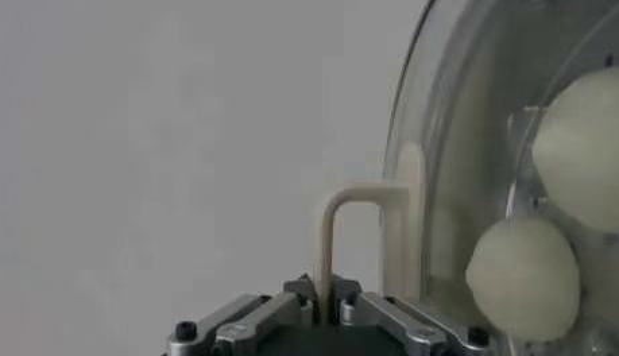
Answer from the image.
Q1. How far does the camera sit from the spot at pixel (108, 74)? Tell me briefly.
A1. The spot at pixel (108, 74) lies at roughly 469 mm from the camera.

Q2. How far does the camera sit from the spot at pixel (131, 233)? Tell me briefly.
A2. The spot at pixel (131, 233) lies at roughly 479 mm from the camera.

Q3. How far does the camera sit from the spot at pixel (96, 140)? Tell me briefly.
A3. The spot at pixel (96, 140) lies at roughly 471 mm from the camera.

Q4. How far does the camera sit from the spot at pixel (109, 304)? Tell me briefly.
A4. The spot at pixel (109, 304) lies at roughly 481 mm from the camera.

Q5. How far does the camera sit from the spot at pixel (104, 329)? Tell me briefly.
A5. The spot at pixel (104, 329) lies at roughly 481 mm from the camera.

Q6. How far does the camera sit from the spot at pixel (538, 321)? Tell me briefly.
A6. The spot at pixel (538, 321) lies at roughly 234 mm from the camera.

